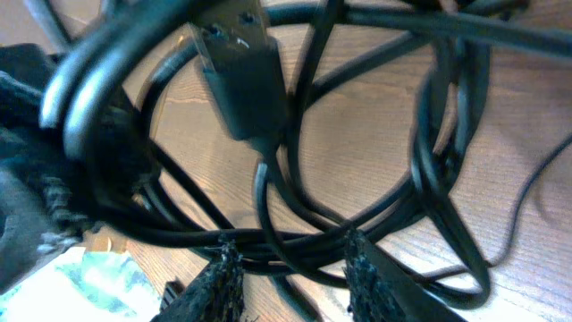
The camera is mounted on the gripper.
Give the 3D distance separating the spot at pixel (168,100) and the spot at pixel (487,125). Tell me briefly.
About 80.5 cm, straight-line.
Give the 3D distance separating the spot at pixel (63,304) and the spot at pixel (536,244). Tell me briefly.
About 102.5 cm, straight-line.
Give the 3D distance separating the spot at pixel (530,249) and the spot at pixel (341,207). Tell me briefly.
About 17.4 cm, straight-line.
